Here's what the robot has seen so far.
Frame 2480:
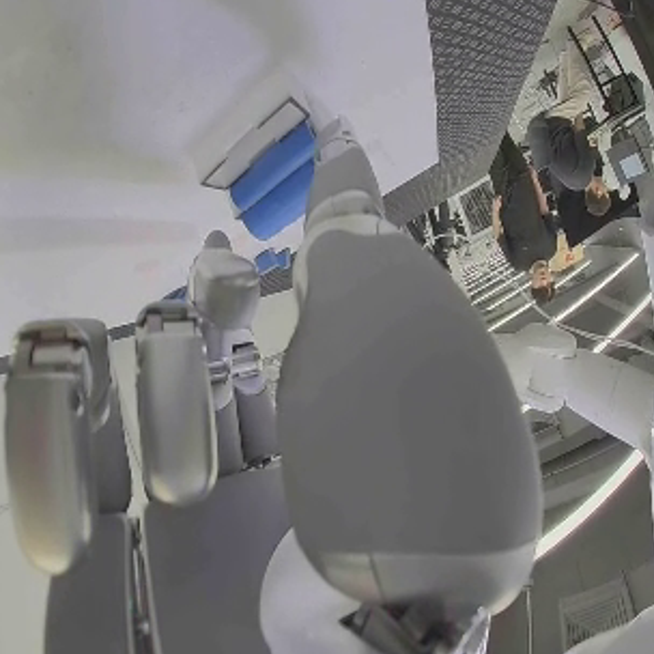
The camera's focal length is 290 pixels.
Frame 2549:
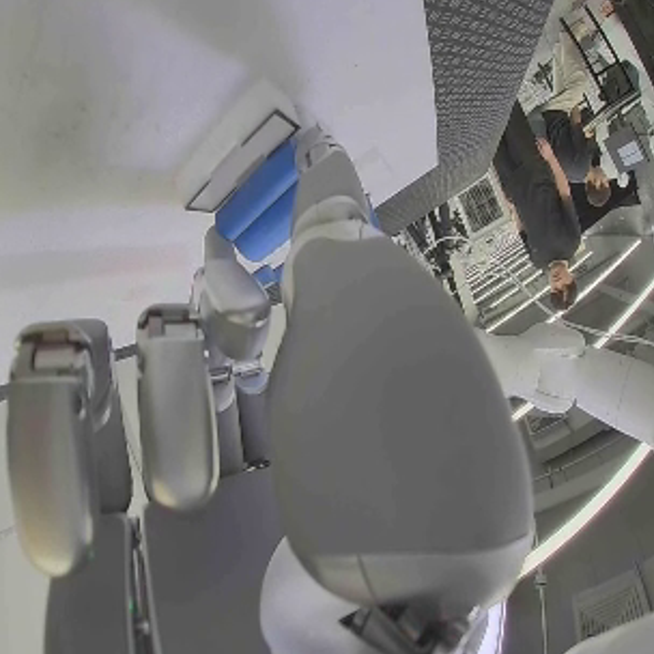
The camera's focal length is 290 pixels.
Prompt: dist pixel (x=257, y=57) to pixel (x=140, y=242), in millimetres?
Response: 104 mm.

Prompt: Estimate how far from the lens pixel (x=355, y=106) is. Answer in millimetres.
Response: 133 mm.

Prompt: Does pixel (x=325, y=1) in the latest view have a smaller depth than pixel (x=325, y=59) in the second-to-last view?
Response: Yes.

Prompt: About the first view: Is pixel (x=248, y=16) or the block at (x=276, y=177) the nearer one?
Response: Pixel (x=248, y=16).

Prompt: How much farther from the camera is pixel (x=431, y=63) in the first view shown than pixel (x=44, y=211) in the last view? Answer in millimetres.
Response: 64 mm.

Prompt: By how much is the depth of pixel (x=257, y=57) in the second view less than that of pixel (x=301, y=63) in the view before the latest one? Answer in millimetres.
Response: 22 mm.

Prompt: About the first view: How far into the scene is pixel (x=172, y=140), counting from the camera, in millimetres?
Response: 102 mm.

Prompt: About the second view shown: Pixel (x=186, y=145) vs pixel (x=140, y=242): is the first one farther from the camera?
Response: No.

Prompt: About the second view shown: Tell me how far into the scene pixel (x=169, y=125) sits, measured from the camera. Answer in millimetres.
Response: 82 mm.

